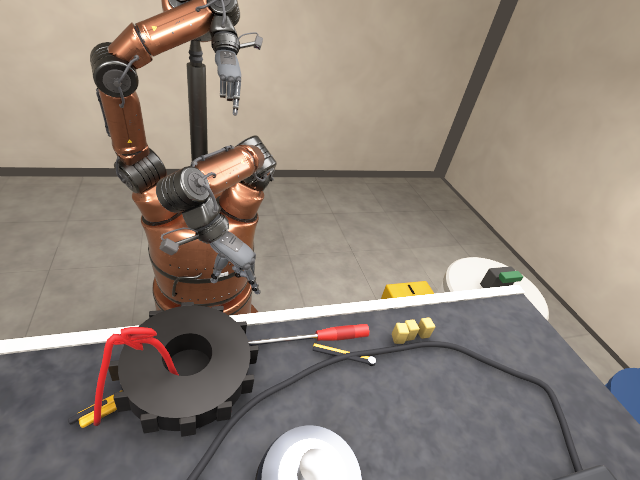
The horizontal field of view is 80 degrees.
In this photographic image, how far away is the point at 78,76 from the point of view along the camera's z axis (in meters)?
2.510

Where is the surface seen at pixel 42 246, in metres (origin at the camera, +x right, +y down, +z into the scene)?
(-1.617, 0.038, 2.212)

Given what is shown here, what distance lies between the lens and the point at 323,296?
2.265 meters

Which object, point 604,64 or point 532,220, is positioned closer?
point 604,64

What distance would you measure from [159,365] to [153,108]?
8.198ft

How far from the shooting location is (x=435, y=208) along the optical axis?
3.283 m

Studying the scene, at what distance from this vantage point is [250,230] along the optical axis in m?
1.321

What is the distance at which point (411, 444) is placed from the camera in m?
0.809

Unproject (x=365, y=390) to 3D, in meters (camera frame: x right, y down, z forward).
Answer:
(0.107, 0.353, 0.890)

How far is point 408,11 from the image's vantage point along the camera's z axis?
2.806 meters

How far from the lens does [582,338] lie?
7.692 ft

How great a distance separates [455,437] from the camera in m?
0.837

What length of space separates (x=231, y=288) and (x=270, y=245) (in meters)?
1.173

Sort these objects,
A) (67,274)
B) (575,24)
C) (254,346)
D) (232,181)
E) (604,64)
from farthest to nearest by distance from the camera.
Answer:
(575,24), (604,64), (67,274), (254,346), (232,181)

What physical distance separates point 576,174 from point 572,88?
1.839 feet

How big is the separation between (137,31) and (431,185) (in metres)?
3.126

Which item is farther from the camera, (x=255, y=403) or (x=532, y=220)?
(x=532, y=220)

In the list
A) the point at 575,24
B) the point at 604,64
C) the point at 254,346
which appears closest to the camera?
the point at 254,346

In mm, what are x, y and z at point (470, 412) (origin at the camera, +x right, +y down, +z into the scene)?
(353, 404, 890)

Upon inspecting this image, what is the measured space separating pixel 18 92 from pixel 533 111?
3532 millimetres

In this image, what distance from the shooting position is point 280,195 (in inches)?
119.87

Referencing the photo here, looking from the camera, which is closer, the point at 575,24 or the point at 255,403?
the point at 255,403

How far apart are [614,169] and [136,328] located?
267.7 centimetres
